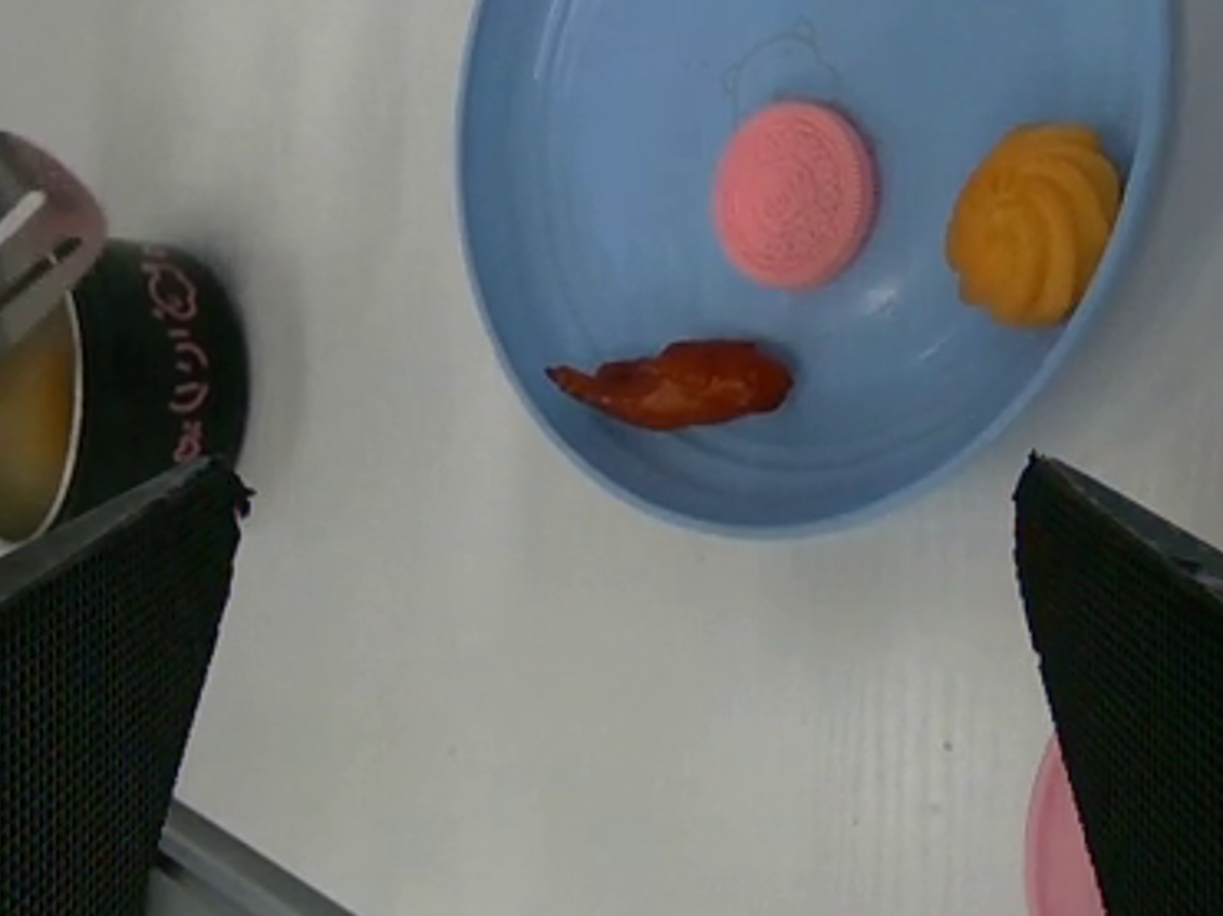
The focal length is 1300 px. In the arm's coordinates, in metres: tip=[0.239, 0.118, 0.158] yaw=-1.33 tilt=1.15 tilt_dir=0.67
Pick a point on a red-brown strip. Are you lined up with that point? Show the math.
Red-brown strip: pixel (677, 383)
Where the gripper would land if lowered straight down: (1129, 464)
Error right in the picture ≈ -0.100 m
Error up in the picture ≈ 0.018 m
Picture right, in the arm's axes = (cos(yaw), sin(yaw)) = (cos(-1.33), sin(-1.33)) = (0.238, -0.971)
Picture up, in the arm's axes = (-sin(yaw), cos(yaw)) = (0.971, 0.238)
Move = error right × picture right + error up × picture up = -0.100 × (0.238, -0.971) + 0.018 × (0.971, 0.238) = (-0.006, 0.101) m
Goal = tip + move = (0.239, 0.118) + (-0.006, 0.101) = (0.233, 0.219) m
Distance to move = √((-0.006)² + 0.101²) = 0.101 m
Lined up (within 0.02 m)? 0.101 ≥ 0.02, so no
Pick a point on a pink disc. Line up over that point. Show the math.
Pink disc: pixel (792, 196)
Where the gripper would land if lowered straight down: (1129, 464)
Error right in the picture ≈ -0.073 m
Error up in the picture ≈ 0.062 m
Picture right, in the arm's axes = (cos(yaw), sin(yaw)) = (cos(-1.33), sin(-1.33)) = (0.238, -0.971)
Picture up, in the arm's axes = (-sin(yaw), cos(yaw)) = (0.971, 0.238)
Move = error right × picture right + error up × picture up = -0.073 × (0.238, -0.971) + 0.062 × (0.971, 0.238) = (0.043, 0.086) m
Goal = tip + move = (0.239, 0.118) + (0.043, 0.086) = (0.282, 0.204) m
Distance to move = √(0.043² + 0.086²) = 0.096 m
Lined up before moving (within 0.02 m)? 0.096 ≥ 0.02, so no
